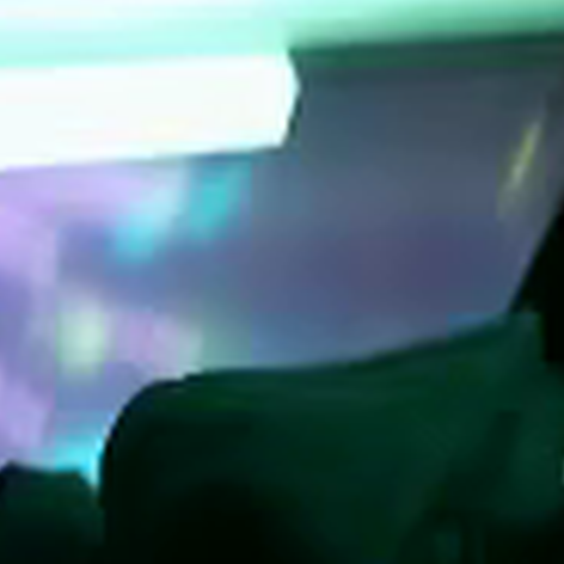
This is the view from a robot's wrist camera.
Operator: Hey, which is nearer the camera, point (x=260, y=315) or point (x=58, y=33)?
Robot: point (x=260, y=315)
Operator: How far off is point (x=144, y=52) from whoever took this picture? (in mm) Number only.
Robot: 1041
Operator: From the camera, how far is point (x=272, y=278)? (in mm) Number only.
Robot: 914
